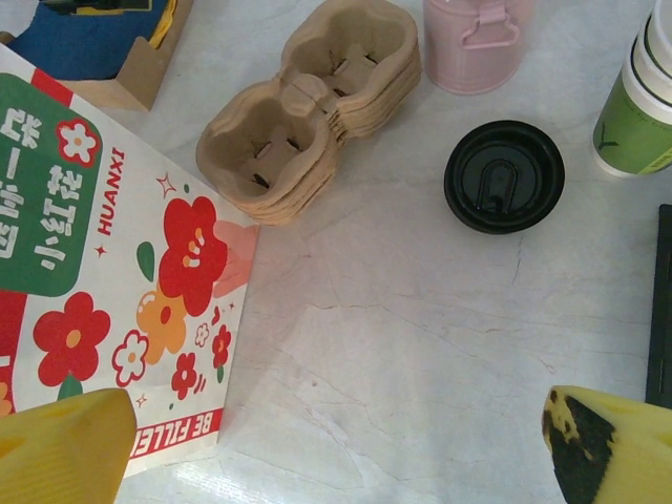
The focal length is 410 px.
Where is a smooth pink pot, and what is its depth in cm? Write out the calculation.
Position in the image: (473, 41)
Edge pixels: (425, 47), (522, 47)
Apparent size = 522 − 425 = 97 px
Real size ≈ 8.2 cm
Depth = focal length × real size / apparent size = 410 × 8.2 / 97 = 34.7 cm
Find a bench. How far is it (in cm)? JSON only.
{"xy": [419, 347], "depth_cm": 34.9}
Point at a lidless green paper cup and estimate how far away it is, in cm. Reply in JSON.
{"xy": [639, 117], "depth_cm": 27.2}
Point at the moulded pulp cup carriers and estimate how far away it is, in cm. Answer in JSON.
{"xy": [310, 104], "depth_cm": 33.9}
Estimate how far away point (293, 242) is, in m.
0.403
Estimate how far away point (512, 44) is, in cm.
34.1
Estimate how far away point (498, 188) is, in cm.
34.3
